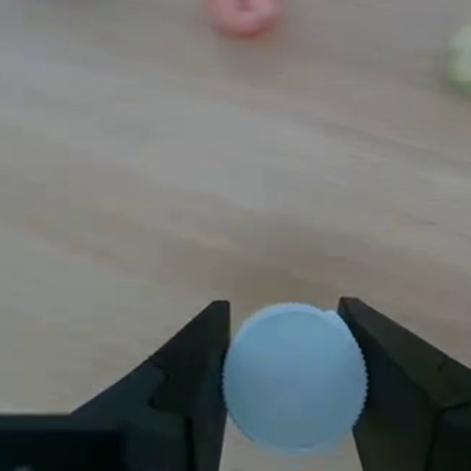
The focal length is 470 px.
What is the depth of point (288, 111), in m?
0.136
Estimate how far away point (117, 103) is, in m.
0.140
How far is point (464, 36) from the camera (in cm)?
12.6
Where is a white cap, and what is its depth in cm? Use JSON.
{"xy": [294, 387], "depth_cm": 7.8}
